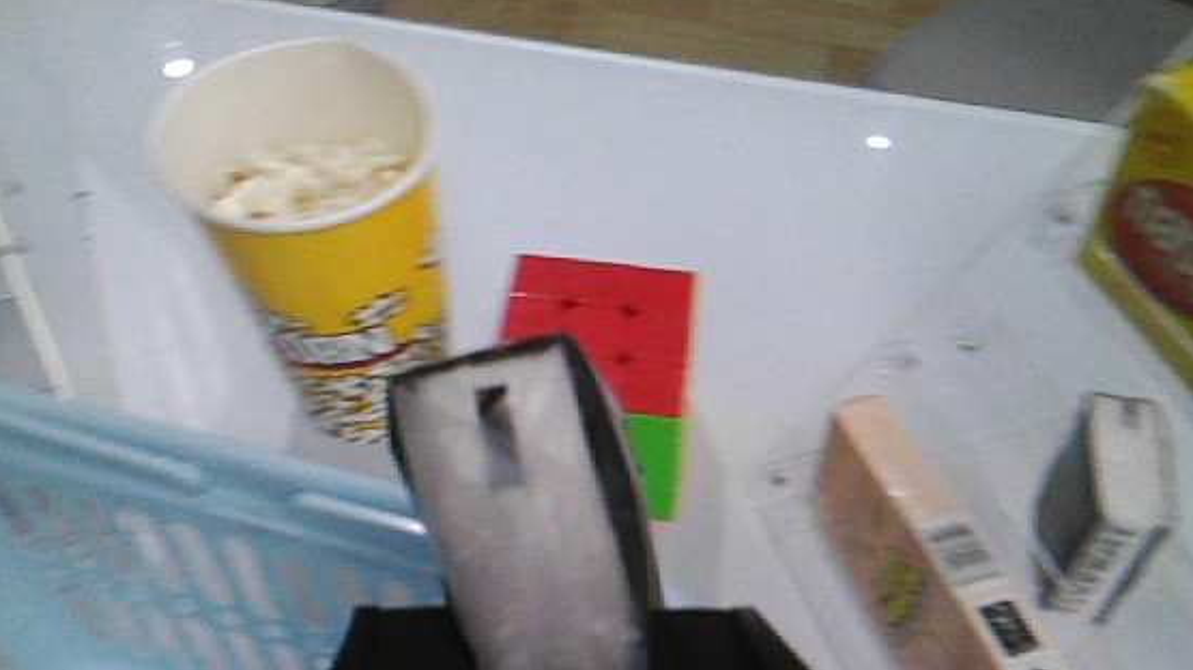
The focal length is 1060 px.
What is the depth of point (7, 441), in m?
0.352
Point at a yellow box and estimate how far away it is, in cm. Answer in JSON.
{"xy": [1157, 252], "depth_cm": 37.6}
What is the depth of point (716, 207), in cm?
65.9
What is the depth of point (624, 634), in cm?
10.5
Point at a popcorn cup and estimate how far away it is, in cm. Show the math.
Position in the image: (345, 284)
Edges: (240, 285), (431, 168)
Size in the image = √((431 − 240)² + (285 − 168)²) = 224 px
Real size ≈ 9.6 cm
Depth = focal length × real size / size in the image = 1060 × 9.6 / 224 = 45.4 cm
